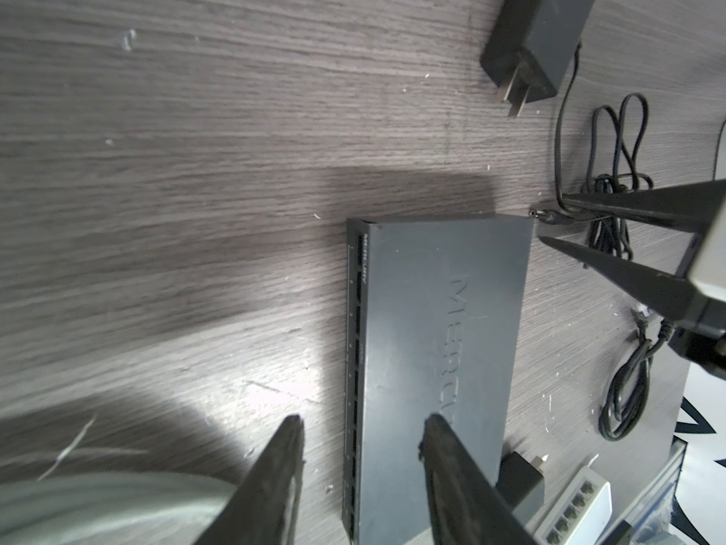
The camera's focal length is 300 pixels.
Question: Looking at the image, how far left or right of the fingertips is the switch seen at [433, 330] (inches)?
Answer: Relative to the jaws, the side-to-side position of the switch seen at [433, 330] is 1.4 inches to the right.

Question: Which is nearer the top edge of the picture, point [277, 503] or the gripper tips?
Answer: The gripper tips are closer to the top edge than point [277, 503].

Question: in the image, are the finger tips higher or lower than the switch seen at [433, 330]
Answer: In the image, the finger tips appear lower than the switch seen at [433, 330].

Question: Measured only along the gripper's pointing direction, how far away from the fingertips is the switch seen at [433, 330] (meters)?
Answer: The forward offset of the switch seen at [433, 330] from the gripper's fingertips along the tool axis is 0.050 meters.

